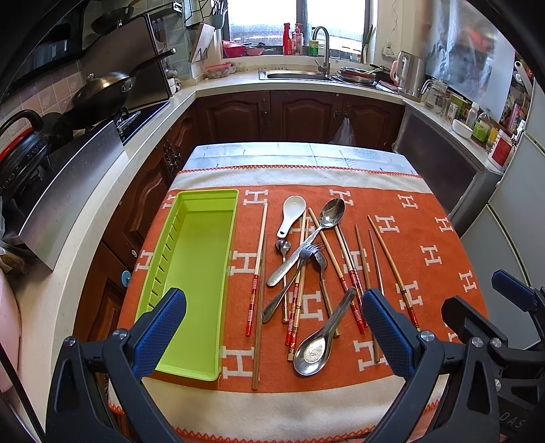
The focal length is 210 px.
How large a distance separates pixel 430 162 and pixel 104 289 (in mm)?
1208

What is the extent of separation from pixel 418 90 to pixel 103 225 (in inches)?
56.85

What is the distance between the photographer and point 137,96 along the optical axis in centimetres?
65.1

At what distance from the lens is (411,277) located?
290mm

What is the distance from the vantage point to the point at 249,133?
960mm

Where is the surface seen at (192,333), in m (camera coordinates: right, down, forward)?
(-0.106, 0.138, 0.246)

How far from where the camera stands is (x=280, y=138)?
99.7 centimetres

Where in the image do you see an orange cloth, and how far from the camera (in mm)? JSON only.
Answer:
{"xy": [426, 235], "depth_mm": 345}

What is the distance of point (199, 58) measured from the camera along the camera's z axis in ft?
2.545

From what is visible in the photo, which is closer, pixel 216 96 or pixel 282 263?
pixel 282 263

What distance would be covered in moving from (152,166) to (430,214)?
2.356ft

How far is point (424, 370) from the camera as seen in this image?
0.045m

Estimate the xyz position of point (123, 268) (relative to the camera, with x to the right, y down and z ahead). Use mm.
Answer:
(-312, 77, 358)

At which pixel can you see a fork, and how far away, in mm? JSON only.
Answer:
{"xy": [307, 252], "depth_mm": 314}

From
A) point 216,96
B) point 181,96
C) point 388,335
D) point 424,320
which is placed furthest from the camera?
point 216,96

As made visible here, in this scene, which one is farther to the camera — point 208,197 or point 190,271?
point 208,197

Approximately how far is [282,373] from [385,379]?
0.461 ft

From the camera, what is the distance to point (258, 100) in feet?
2.727

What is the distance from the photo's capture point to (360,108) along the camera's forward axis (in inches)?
34.15
